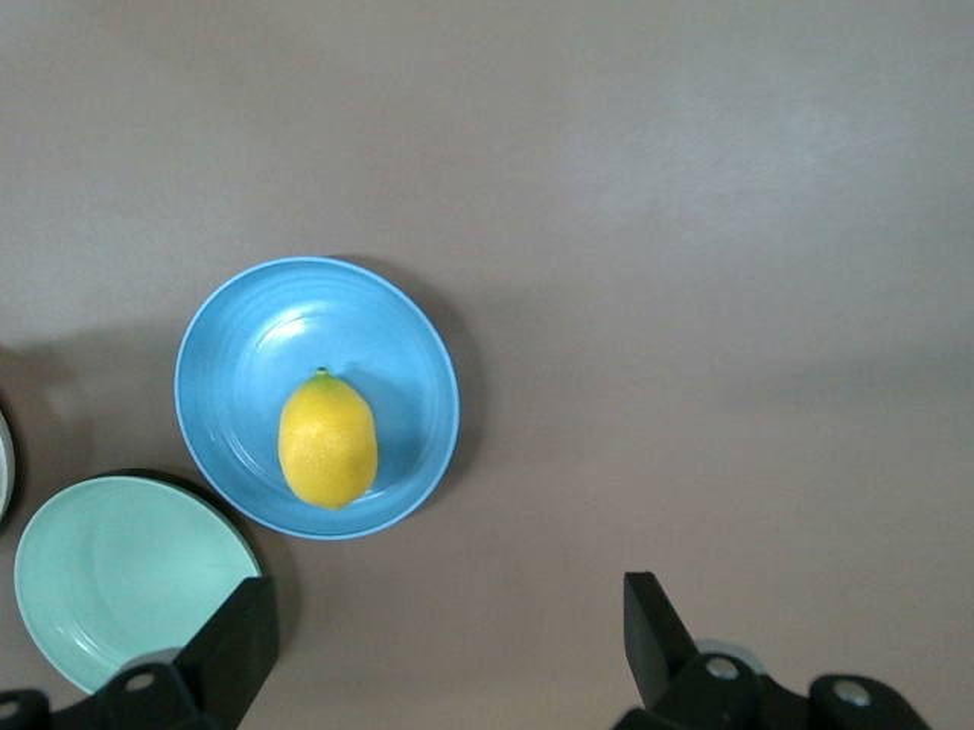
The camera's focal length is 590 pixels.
The lateral move that lines the hand up with the lemon is 0.09 metres left.
Along where the gripper points, the separation between its tips and the lemon is 0.20 metres.
